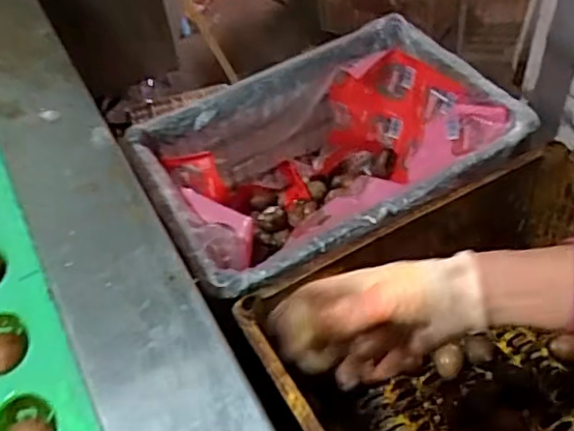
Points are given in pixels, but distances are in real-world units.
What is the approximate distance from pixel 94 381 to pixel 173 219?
232 mm

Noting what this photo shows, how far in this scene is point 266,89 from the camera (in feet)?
2.831

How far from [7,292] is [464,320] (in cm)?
44.8

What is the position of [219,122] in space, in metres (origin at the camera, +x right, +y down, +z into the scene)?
(-0.090, -0.127, 0.867)

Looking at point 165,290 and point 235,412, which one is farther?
point 165,290

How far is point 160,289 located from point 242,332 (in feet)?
0.286

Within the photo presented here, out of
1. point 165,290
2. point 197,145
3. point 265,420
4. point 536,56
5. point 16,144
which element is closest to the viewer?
point 265,420

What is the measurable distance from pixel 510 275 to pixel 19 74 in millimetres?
688

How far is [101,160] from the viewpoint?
0.709 meters

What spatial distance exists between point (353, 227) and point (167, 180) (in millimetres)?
254

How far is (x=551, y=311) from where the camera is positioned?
0.435 meters

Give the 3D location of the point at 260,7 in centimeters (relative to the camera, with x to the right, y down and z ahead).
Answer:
(-10.5, -88.1, 266.7)

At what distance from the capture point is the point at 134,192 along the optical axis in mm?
678

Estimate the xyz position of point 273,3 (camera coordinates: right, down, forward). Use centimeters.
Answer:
(-4.9, -91.9, 272.5)

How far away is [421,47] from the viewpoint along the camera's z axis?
2.893ft

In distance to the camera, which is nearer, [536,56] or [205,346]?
[205,346]

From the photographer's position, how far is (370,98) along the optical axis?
942mm

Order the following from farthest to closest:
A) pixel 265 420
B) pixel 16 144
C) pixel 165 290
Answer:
pixel 16 144, pixel 165 290, pixel 265 420

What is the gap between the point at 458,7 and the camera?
2.251 metres

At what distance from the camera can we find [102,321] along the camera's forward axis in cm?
56.4

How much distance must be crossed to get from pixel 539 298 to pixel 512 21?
2177 millimetres

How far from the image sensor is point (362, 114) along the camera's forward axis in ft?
3.069

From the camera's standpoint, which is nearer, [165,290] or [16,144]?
[165,290]
